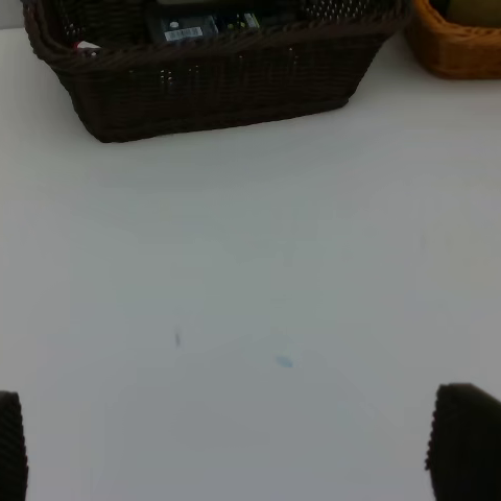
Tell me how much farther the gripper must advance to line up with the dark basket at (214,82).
0.415 metres
